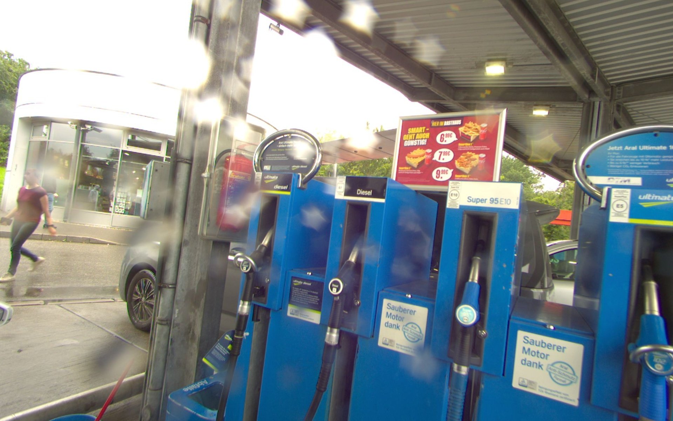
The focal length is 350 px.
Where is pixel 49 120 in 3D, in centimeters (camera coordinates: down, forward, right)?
(-367, 1332, -1112)

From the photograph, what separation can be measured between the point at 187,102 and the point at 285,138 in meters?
0.95

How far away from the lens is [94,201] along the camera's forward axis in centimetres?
1583

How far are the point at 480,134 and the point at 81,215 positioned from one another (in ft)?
50.7

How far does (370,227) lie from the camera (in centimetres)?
129

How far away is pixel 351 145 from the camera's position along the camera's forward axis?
13.7 m

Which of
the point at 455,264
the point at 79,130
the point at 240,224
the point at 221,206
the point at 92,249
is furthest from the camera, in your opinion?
the point at 79,130

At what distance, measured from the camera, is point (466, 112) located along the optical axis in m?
1.18

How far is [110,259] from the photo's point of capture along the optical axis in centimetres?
785

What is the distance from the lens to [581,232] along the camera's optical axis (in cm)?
136

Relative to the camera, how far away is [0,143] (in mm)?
29865

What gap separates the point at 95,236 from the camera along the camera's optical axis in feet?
32.4

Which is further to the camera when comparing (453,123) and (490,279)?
(490,279)

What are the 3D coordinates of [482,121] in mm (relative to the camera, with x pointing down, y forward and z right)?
(-329, 1203, 504)

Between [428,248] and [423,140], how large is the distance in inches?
20.2

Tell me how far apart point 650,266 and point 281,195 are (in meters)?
6.71

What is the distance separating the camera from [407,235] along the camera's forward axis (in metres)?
1.33

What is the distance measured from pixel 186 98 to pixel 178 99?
77 millimetres

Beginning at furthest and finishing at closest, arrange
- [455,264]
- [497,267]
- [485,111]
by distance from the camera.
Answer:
[455,264]
[497,267]
[485,111]

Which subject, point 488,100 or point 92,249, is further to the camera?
point 92,249

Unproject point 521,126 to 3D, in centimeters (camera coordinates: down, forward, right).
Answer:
(-30, 116, 61)

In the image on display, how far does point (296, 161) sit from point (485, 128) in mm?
686
